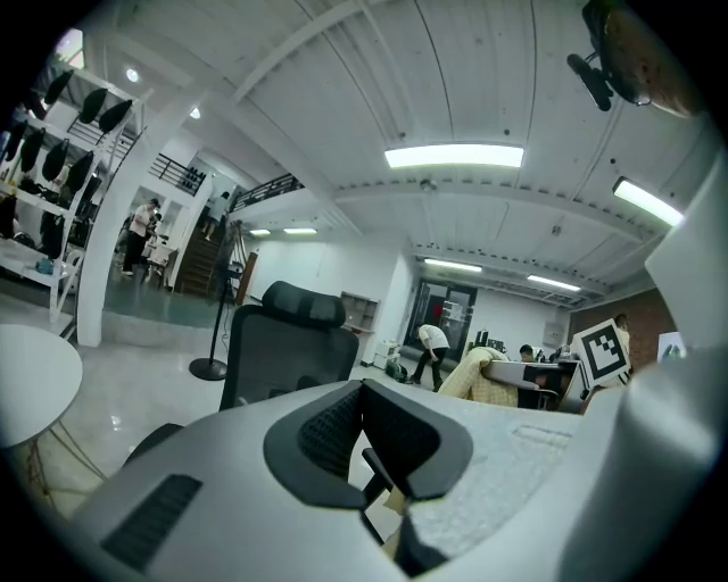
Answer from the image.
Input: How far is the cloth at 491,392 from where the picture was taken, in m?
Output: about 0.18 m
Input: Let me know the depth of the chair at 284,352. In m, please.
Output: about 0.62 m
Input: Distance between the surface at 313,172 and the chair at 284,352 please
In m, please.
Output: about 2.68 m
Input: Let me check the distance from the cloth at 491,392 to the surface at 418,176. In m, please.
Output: about 2.50 m
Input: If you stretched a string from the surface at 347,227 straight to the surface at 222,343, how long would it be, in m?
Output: about 3.48 m
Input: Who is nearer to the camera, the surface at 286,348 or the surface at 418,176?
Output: the surface at 286,348
